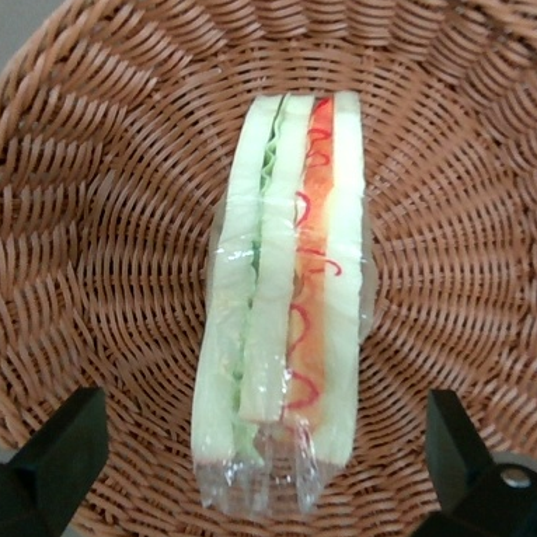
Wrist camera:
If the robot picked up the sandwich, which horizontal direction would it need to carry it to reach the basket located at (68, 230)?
left
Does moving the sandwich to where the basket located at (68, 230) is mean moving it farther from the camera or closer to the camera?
farther
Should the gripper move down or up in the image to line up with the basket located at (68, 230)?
up
